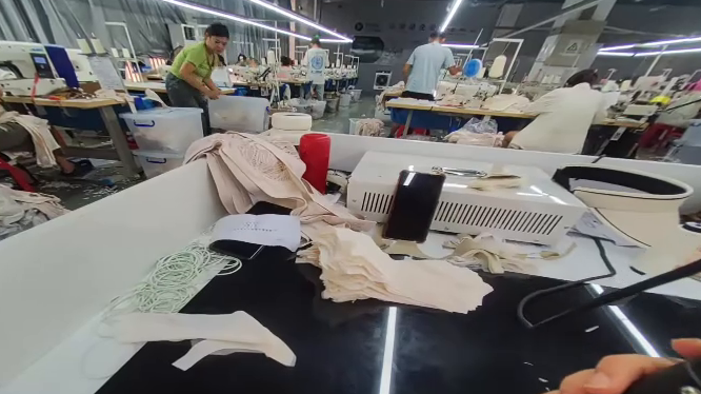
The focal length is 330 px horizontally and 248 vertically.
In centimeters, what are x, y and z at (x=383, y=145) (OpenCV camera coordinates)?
(7.1, -15.2, 83.6)

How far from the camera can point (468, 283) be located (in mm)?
445

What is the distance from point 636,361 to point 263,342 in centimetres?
28.1

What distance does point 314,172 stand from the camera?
71.7 centimetres

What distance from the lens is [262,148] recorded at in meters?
0.595

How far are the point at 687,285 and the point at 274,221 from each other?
2.193 feet

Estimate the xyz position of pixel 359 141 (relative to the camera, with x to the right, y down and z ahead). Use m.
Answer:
(0.015, -0.167, 0.852)

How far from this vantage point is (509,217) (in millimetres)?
615

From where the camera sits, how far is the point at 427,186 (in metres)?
0.593

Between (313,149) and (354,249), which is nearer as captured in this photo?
(354,249)

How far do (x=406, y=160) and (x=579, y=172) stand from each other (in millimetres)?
342

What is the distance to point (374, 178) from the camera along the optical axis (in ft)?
2.108

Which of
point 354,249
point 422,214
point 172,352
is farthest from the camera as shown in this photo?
point 422,214

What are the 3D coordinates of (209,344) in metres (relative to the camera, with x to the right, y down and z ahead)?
(-0.145, 0.198, 0.288)

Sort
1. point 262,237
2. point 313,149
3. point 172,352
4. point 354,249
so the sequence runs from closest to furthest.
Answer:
point 172,352 → point 354,249 → point 262,237 → point 313,149

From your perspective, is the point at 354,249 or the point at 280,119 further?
the point at 280,119

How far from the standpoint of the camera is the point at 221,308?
0.552 m

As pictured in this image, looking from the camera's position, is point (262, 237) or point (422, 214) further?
point (422, 214)

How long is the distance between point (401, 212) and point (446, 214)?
98 millimetres

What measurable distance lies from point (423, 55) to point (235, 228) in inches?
168.38

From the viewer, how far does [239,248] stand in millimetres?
469

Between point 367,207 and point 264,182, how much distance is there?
199 millimetres

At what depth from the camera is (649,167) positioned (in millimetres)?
773
